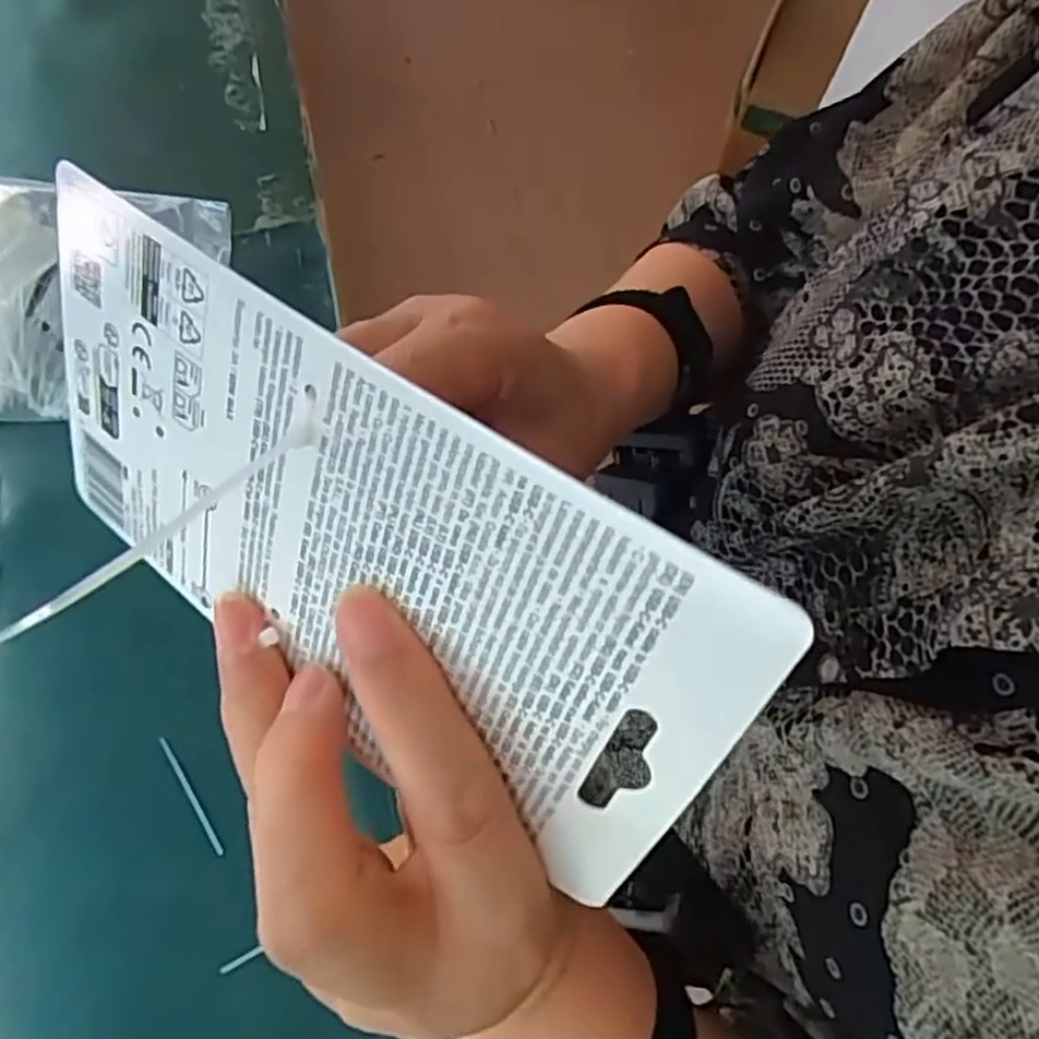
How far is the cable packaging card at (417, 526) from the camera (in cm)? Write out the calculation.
Edges: (56, 184), (812, 645)
Actual span ≈ 18.8 cm
Apparent span = √((812 − 56)² + (645 − 184)²) = 885 px
Focal length ≈ 750 px
Distance = focal length × actual span / apparent span = 750 × 18.8 / 885 = 15.9 cm
